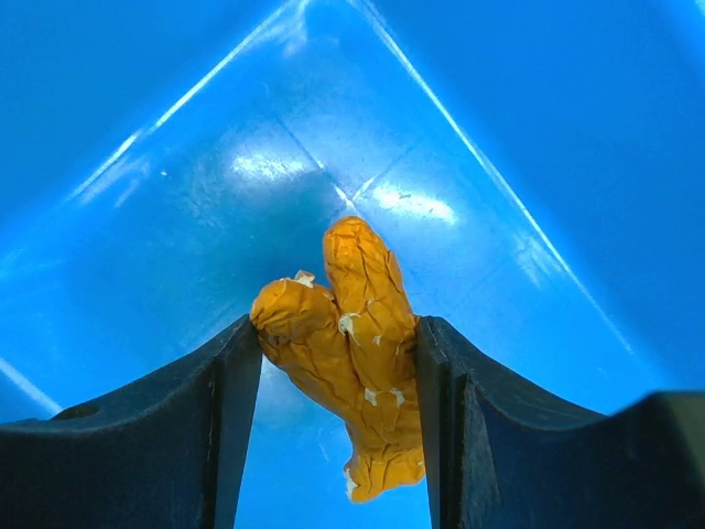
### checking depth order, the spot at pixel x=480, y=478 or the spot at pixel x=167, y=146 nearer the camera?
spot at pixel x=480, y=478

### quick check: the spot at pixel x=534, y=52 or the spot at pixel x=561, y=193 closer to cam?
spot at pixel x=534, y=52

### In this picture, how far from the camera is the spot at pixel x=161, y=483? Measure in inches. A rough figure will do.
3

### Need depth of the spot at pixel x=20, y=373 from the camera. Measure in inches. A rough figure will do.
9

### Tell me the distance between the spot at pixel x=20, y=373 and the spot at pixel x=161, y=483. Measure in inches. A rough figure will do.
8

### How far from the spot at pixel x=480, y=478 is the spot at pixel x=534, y=52? Measure in inches. A rough figure will do.
6

### If I'm looking through this camera, how far away is the spot at pixel x=273, y=380? Measure in inches. A rough figure will do.
9

